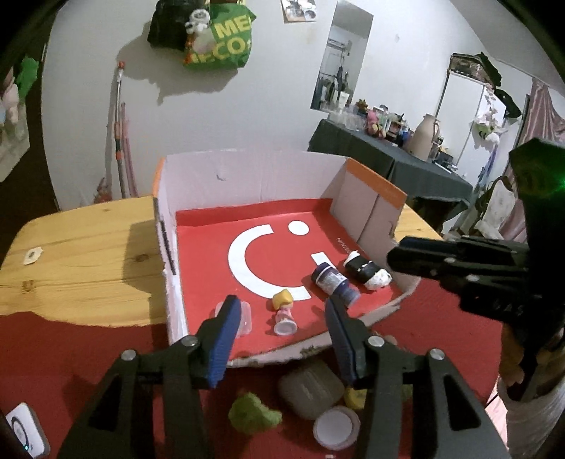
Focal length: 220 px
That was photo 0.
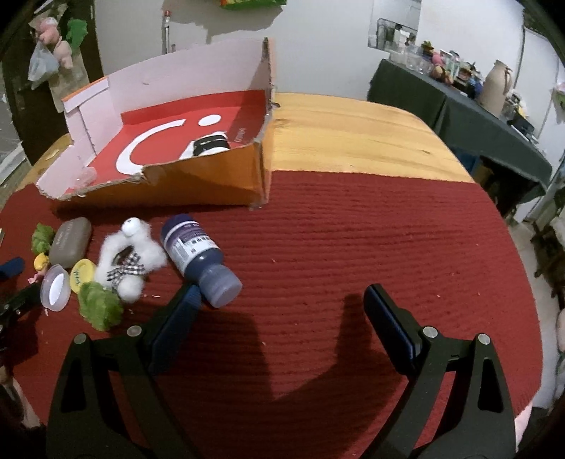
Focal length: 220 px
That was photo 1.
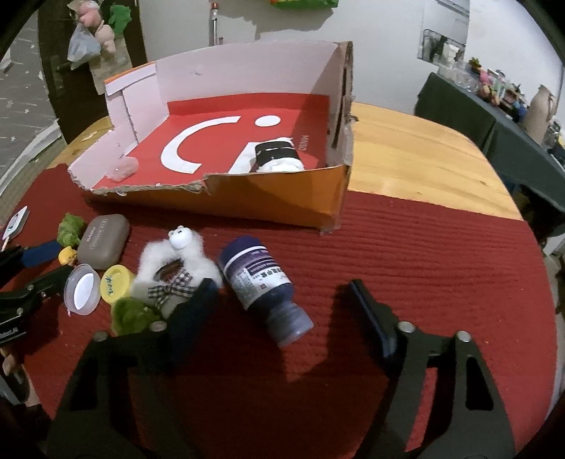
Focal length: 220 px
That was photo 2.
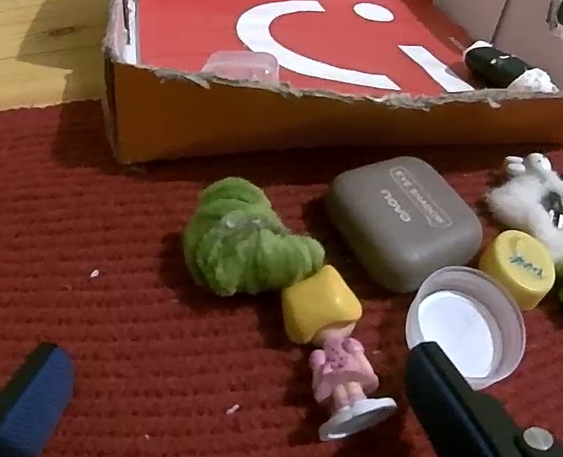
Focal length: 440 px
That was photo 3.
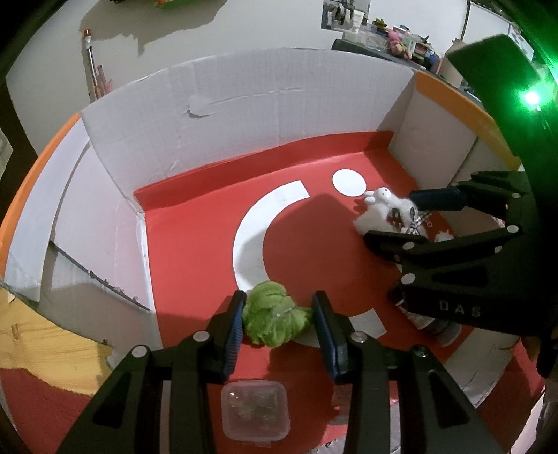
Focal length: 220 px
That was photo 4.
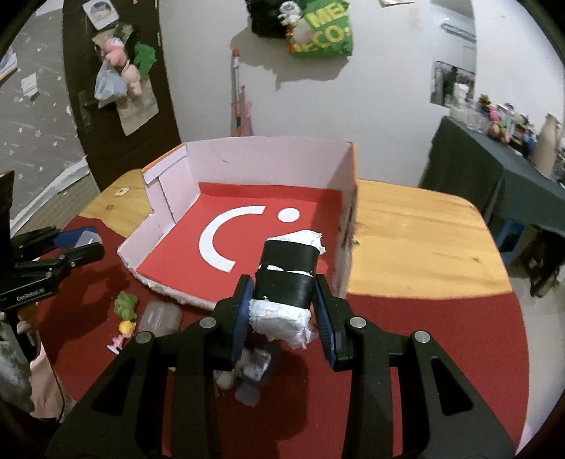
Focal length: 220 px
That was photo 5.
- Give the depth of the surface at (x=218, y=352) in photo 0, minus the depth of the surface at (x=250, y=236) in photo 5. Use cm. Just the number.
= -22.2
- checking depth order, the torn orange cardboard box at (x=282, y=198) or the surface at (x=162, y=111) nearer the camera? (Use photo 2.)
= torn orange cardboard box at (x=282, y=198)
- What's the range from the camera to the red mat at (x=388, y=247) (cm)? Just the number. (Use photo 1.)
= 13.2
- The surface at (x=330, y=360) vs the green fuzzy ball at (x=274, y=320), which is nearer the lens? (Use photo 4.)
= surface at (x=330, y=360)
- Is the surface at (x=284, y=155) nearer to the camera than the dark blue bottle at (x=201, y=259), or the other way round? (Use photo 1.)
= dark blue bottle at (x=201, y=259)
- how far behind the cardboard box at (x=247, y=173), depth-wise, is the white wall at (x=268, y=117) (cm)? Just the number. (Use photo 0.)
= 85.2
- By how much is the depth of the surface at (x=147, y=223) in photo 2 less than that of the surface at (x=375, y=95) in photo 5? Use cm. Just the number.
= 81.2
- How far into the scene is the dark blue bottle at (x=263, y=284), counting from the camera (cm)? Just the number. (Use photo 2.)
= 9.8
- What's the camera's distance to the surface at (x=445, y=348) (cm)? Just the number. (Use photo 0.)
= 21.0
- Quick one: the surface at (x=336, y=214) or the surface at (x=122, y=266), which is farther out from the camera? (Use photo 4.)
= surface at (x=336, y=214)
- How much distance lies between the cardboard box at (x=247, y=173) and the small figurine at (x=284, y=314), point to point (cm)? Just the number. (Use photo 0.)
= 19.5
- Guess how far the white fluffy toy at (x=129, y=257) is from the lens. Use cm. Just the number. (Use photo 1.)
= 11.7
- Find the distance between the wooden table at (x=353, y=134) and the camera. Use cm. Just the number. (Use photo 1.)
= 24.8
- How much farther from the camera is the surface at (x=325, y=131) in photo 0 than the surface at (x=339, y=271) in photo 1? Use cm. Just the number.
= 111.2
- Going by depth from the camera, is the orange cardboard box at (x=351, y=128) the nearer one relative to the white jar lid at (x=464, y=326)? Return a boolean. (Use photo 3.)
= false
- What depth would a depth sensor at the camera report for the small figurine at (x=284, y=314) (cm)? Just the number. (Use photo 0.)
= 19.5
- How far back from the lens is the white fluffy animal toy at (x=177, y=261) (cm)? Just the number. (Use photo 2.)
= 12.4
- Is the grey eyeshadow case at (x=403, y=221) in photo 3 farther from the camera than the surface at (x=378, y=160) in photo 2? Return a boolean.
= false
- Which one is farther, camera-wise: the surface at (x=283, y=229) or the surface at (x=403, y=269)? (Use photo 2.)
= surface at (x=283, y=229)
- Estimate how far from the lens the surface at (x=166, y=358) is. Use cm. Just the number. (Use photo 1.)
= 6.4
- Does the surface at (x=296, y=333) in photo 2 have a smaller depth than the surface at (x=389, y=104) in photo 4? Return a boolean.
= true
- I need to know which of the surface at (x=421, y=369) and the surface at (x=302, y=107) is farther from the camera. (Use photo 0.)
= surface at (x=302, y=107)
